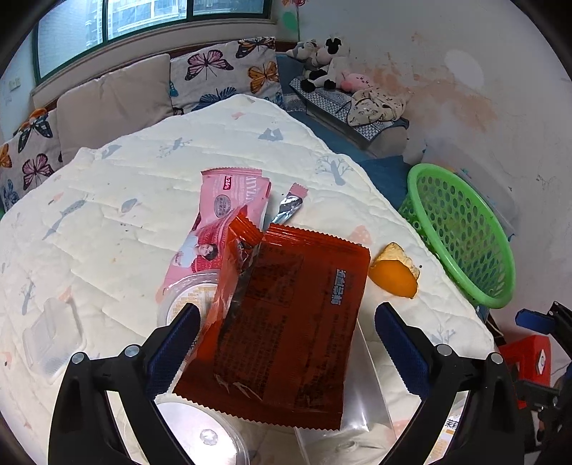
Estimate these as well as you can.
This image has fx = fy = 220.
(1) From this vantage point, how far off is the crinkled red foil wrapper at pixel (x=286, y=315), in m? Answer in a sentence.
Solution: The crinkled red foil wrapper at pixel (x=286, y=315) sits about 0.101 m away.
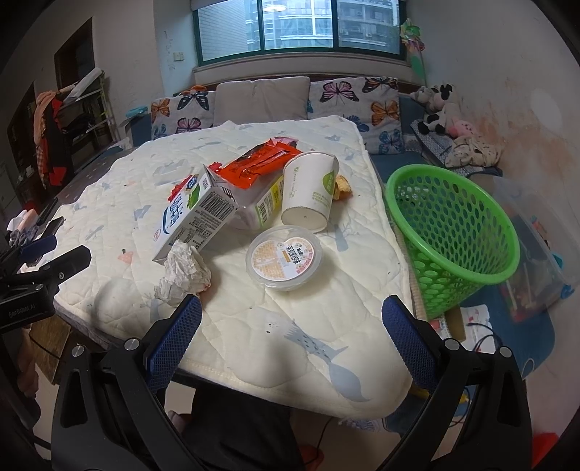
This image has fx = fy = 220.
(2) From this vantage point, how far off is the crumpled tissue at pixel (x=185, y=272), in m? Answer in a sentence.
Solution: The crumpled tissue at pixel (x=185, y=272) sits about 0.179 m away.
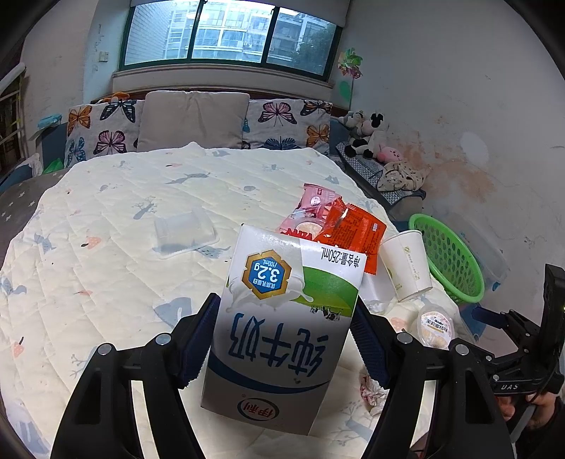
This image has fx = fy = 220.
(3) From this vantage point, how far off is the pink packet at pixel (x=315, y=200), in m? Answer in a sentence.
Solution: The pink packet at pixel (x=315, y=200) sits about 0.362 m away.
